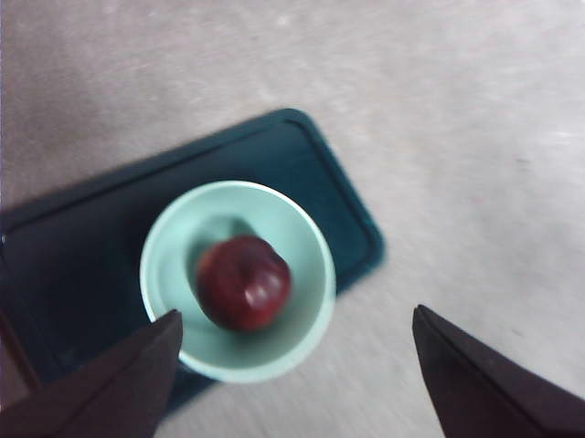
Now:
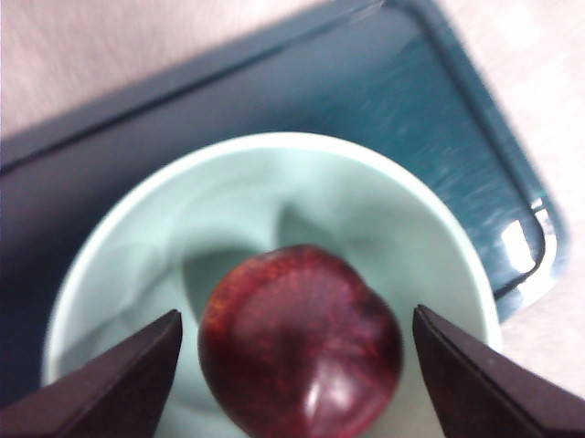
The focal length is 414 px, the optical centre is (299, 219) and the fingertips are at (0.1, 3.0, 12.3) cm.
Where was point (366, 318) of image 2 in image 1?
[275, 261]
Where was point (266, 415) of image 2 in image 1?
[230, 302]
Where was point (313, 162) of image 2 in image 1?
[248, 195]
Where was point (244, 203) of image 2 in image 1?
[216, 217]
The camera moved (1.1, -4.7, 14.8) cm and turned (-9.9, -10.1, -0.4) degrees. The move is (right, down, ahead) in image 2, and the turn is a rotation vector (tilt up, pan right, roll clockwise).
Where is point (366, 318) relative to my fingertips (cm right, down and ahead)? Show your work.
Match in image 1: (275, 261)
Lens distortion: small
Corrected for the turn = (275, 261) rotated by (9.9, 10.1, 0.4) degrees = (348, 189)
Shift in y = 189 − 318 = -129 px
Pixels from centre = 189 − 219 = -30 px
Depth = (focal length × move down − pixels from centre × move ahead) / shift = (414 × (-4.7) − (-30) × 14.8) / (-129) = (-1945.8 − (-444)) / (-129) = -1501.8 / (-129) = 11.6 cm
Right of the camera = (x − centre x) × depth / focal length = (366 − 299) × 11.6 / 414 = 1.9 cm
Down from the camera = (y − centre y) × depth / focal length = (318 − 219) × 11.6 / 414 = 2.8 cm
From the fingertips = (right, down, depth) − fingertips = (1.9, 2.8, 11.6) − (0.1, 3.0, 12.3) = (1.8, -0.2, -0.7) cm
Would closing now pinch that exact spot? yes
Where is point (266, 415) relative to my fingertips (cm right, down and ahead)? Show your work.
Match in image 1: (230, 302)
Lens distortion: small
Corrected for the turn = (230, 302) rotated by (9.9, 10.1, 0.4) degrees = (304, 228)
Shift in y = 228 − 415 = -187 px
Pixels from centre = 228 − 219 = 9 px
Depth = (focal length × move down − pixels from centre × move ahead) / shift = (414 × (-4.7) − 9 × 14.8) / (-187) = (-1945.8 − 133.2) / (-187) = -2079 / (-187) = 11.1 cm
Right of the camera = (x − centre x) × depth / focal length = (266 − 299) × 11.1 / 414 = -0.9 cm
Down from the camera = (y − centre y) × depth / focal length = (415 − 219) × 11.1 / 414 = 5.3 cm
From the fingertips = (right, down, depth) − fingertips = (-0.9, 5.3, 11.1) − (0.1, 3.0, 12.3) = (-1.0, 2.3, -1.2) cm
Would closing now pinch that exact spot? maybe
